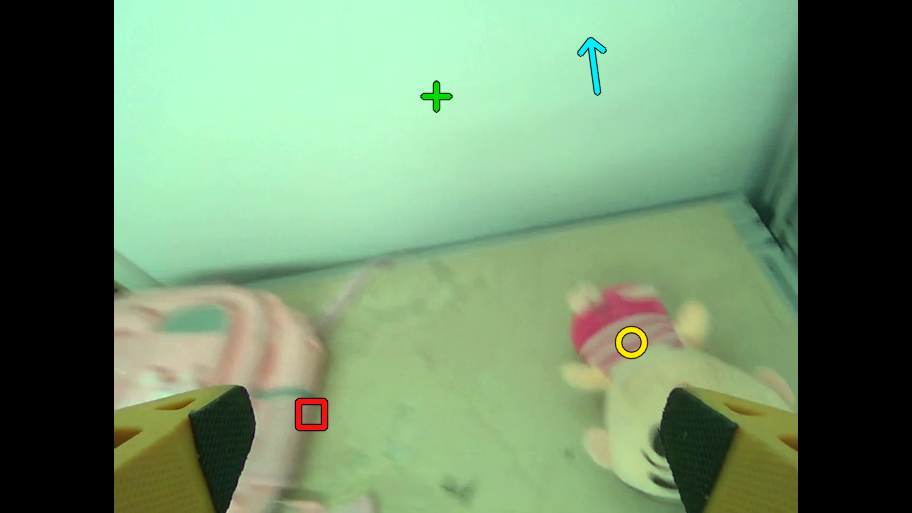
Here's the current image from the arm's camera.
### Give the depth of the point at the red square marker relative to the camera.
41.8 cm

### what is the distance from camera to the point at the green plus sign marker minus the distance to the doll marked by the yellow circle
8.6 cm

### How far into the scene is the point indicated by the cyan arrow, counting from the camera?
37.6 cm

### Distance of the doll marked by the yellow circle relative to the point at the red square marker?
31.3 cm

